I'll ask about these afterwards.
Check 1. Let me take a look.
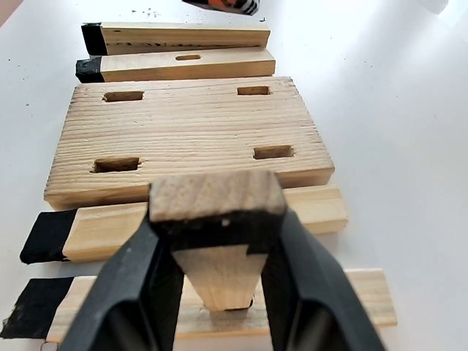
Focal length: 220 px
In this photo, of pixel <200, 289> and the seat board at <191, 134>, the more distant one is the seat board at <191, 134>.
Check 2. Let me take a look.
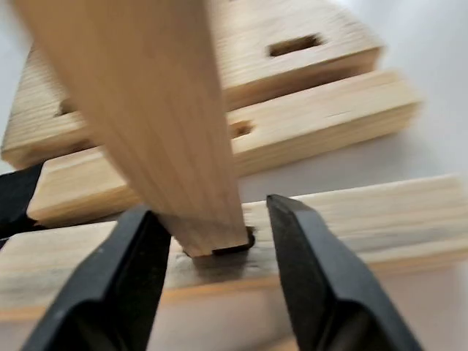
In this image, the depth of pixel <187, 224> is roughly 7.7 cm.
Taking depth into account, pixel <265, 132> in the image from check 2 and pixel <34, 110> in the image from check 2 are 15.4 cm apart.
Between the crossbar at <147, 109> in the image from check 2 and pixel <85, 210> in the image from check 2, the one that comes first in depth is the crossbar at <147, 109> in the image from check 2.
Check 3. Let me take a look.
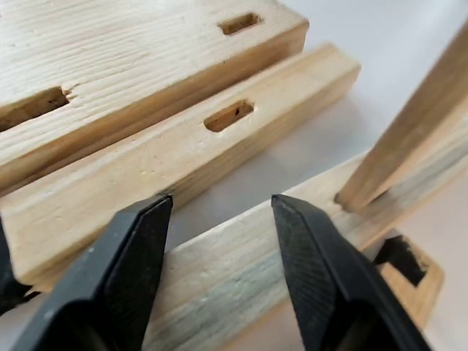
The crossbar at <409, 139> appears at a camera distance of 6.4 cm.
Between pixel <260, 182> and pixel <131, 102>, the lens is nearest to pixel <131, 102>.
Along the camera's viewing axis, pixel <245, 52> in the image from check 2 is 15.5 cm out.
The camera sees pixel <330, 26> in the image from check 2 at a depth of 16.3 cm.
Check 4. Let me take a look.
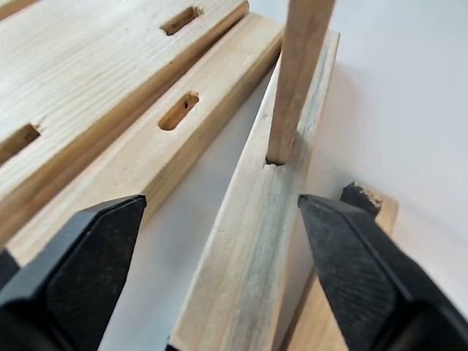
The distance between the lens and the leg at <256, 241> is 9.6 cm.
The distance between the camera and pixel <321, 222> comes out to 8.2 cm.
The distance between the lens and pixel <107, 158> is 11.7 cm.
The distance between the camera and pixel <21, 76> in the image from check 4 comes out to 13.5 cm.
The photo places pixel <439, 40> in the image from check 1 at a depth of 34.2 cm.
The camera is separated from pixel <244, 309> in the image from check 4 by 8.5 cm.
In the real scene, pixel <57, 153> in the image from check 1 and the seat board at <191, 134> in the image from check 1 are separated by 10.1 cm, point to point.
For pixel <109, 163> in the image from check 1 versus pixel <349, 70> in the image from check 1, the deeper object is pixel <349, 70> in the image from check 1.
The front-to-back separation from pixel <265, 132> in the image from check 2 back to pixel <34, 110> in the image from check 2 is 2.0 cm.
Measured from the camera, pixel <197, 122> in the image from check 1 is 19.5 cm away.
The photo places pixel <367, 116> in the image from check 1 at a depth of 24.9 cm.
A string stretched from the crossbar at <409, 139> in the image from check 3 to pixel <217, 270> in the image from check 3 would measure 7.6 cm.
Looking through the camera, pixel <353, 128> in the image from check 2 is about 13.1 cm away.
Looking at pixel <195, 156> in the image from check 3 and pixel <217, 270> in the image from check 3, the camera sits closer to pixel <217, 270> in the image from check 3.
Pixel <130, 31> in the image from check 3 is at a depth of 13.7 cm.
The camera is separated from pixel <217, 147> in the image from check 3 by 11.3 cm.
